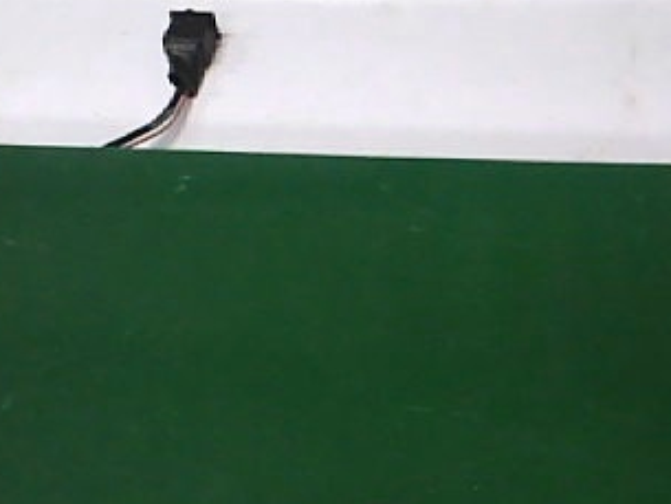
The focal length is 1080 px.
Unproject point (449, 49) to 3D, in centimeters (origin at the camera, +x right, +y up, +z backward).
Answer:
(5.0, 8.8, -47.5)

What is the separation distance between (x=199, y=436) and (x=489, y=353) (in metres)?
0.086

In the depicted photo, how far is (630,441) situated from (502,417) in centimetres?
3.4

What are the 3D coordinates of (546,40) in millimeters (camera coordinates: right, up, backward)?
(90, 90, -469)

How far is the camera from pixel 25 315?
1.114 ft

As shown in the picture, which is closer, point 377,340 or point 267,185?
point 377,340

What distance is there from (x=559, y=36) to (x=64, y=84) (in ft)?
0.725

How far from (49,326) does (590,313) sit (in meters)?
0.164

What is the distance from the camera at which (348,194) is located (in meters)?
0.346

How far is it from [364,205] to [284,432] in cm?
8.1

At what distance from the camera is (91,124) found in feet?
1.577

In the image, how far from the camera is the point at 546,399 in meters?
0.295

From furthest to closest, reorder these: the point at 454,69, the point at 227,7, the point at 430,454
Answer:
the point at 227,7 > the point at 454,69 > the point at 430,454

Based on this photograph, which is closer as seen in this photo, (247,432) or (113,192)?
(247,432)

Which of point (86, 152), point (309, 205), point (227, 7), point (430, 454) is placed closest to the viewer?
point (430, 454)

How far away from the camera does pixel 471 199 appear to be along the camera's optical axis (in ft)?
1.107

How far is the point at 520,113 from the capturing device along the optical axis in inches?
17.59

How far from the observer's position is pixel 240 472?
0.975 ft

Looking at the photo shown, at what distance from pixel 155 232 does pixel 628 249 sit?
0.484ft

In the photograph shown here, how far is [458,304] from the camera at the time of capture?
0.317 meters

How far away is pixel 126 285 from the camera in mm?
340

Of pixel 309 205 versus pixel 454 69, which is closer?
pixel 309 205

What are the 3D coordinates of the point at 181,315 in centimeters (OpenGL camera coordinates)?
(-4.7, -2.0, -33.0)
